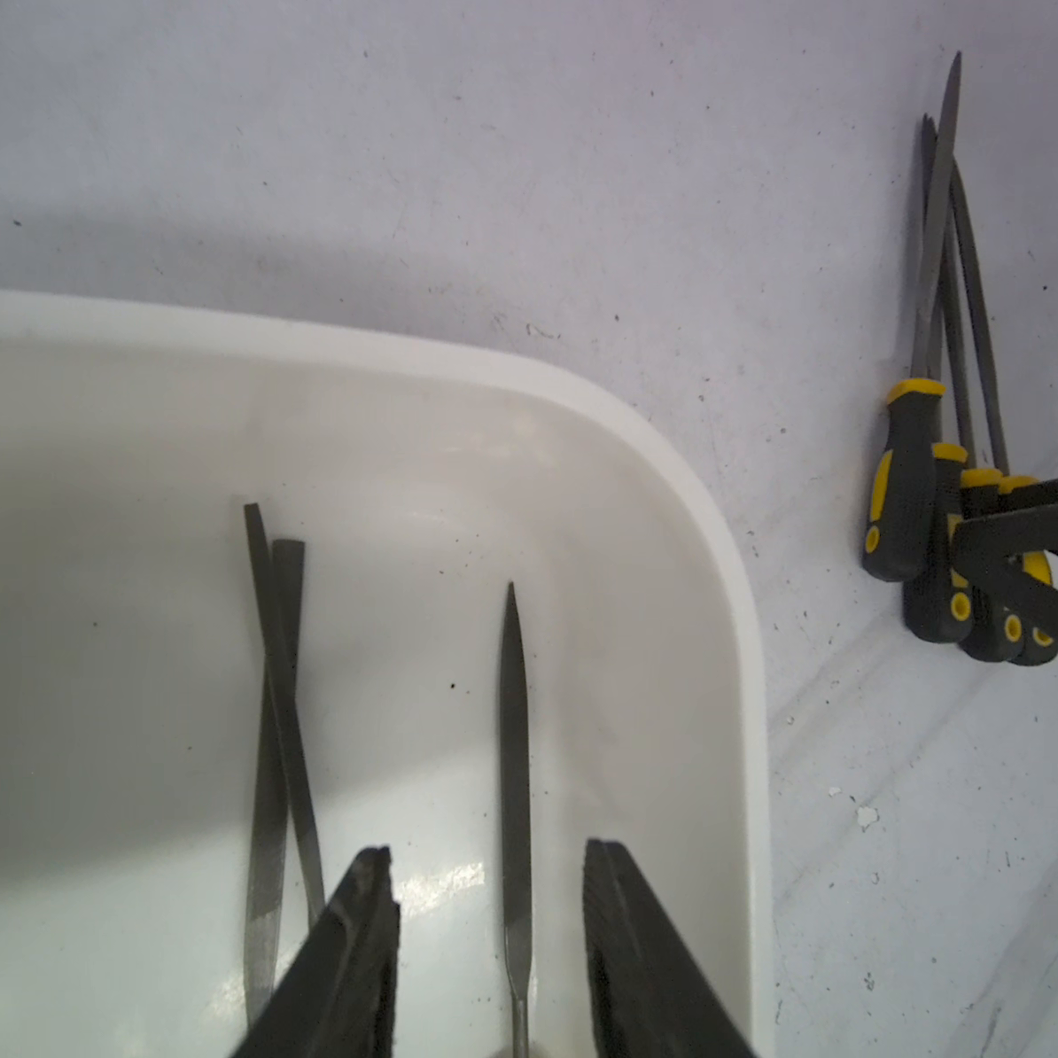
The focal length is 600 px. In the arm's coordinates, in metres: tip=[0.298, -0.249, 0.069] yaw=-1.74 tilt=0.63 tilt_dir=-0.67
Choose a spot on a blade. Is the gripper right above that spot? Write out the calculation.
Blade: at (952, 88)
Spot straight below the gripper: (400, 766)
Error right in the image ≈ 0.204 m
Error up in the image ≈ 0.211 m
Image right, in the arm's axes = (cos(yaw), sin(yaw)) = (cos(-1.74), sin(-1.74)) = (-0.168, -0.986)
Image up, in the arm's axes = (-sin(yaw), cos(yaw)) = (0.986, -0.168)
Move = error right × image right + error up × image up = 0.204 × (-0.168, -0.986) + 0.211 × (0.986, -0.168) = (0.174, -0.237) m
New position = tip + move = (0.298, -0.249) + (0.174, -0.237) = (0.472, -0.486) m
Distance to move = √(0.174² + (-0.237)²) = 0.294 m
Lined up (within 0.02 m)? 0.294 ≥ 0.02, so no
